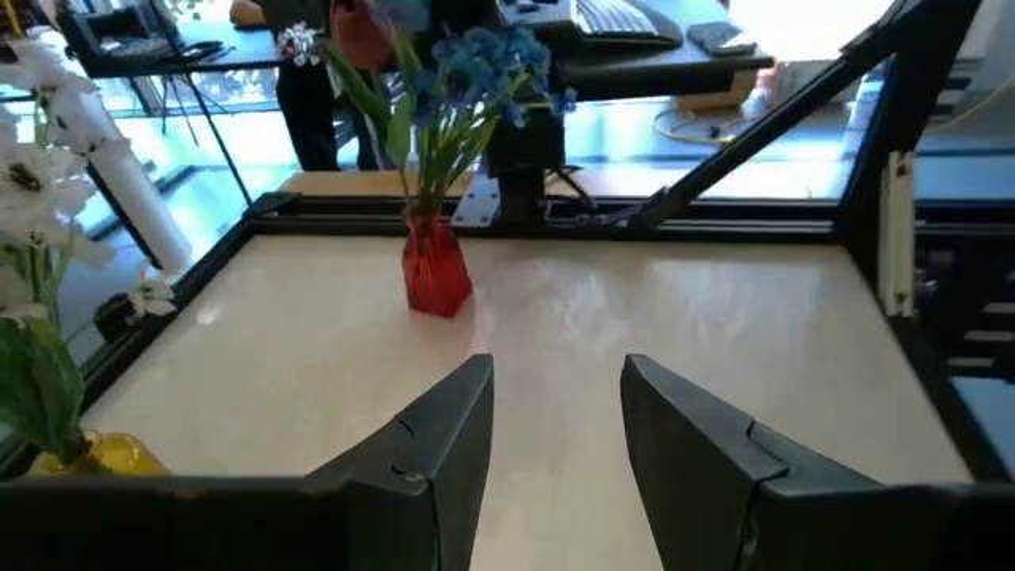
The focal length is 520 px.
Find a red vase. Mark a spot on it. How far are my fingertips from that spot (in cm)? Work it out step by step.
Where the fingertips would meet: at (559, 380), depth ≈ 11.0 cm
Red vase: at (438, 284), depth ≈ 49.7 cm
Ahead = object depth - fingertip depth = 49.7 - 11.0 = 38.7 cm
Right of the fingertips ≈ -8.1 cm
Down from the fingertips ≈ -2.5 cm
Total distance = √(ahead² + right² + down²) = √(38.7² + (-8.1)² + (-2.5)²) = 39.6 cm
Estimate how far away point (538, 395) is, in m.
0.433
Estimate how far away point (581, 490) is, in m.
0.364
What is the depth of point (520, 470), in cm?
38.1
